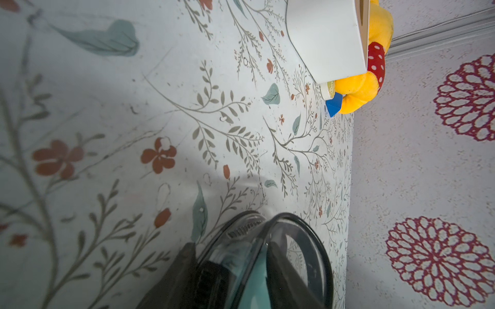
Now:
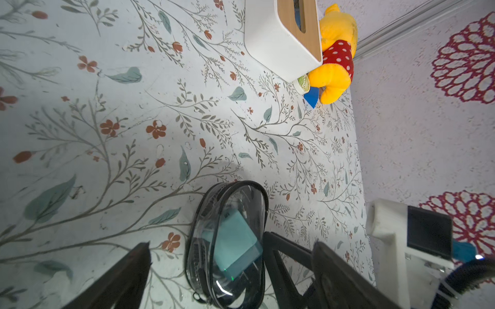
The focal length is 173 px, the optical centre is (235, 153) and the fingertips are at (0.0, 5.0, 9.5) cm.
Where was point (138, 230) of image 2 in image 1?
out of view
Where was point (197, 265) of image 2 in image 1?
out of view
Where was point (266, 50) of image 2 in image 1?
[313, 37]
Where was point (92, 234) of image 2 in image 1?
out of view
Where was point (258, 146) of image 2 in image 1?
[284, 168]
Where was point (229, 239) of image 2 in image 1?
out of view
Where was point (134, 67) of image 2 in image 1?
[126, 21]
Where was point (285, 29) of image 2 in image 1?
[355, 16]
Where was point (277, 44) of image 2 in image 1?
[333, 33]
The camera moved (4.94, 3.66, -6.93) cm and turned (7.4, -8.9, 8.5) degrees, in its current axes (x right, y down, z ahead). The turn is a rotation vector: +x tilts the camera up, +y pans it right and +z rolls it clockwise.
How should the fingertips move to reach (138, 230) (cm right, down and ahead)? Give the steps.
Match in image 1: out of view, so can't triangulate
Depth ≈ 13.4 cm
Right of the camera ≈ -7.5 cm
Down from the camera ≈ 5.6 cm
From the fingertips = (right, down, depth) - fingertips = (-7.5, 5.6, 13.4) - (0.0, 5.0, 9.5) = (-7.5, 0.6, 3.9) cm
Between the fingers? no
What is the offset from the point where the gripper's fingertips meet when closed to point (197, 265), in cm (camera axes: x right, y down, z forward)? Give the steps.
Match in image 1: out of view, so can't triangulate
Depth ≈ 13.9 cm
Right of the camera ≈ -3.0 cm
Down from the camera ≈ 8.5 cm
From the fingertips = (right, down, depth) - fingertips = (-3.0, 8.5, 13.9) - (0.0, 5.0, 9.5) = (-3.0, 3.5, 4.4) cm
Between the fingers? no
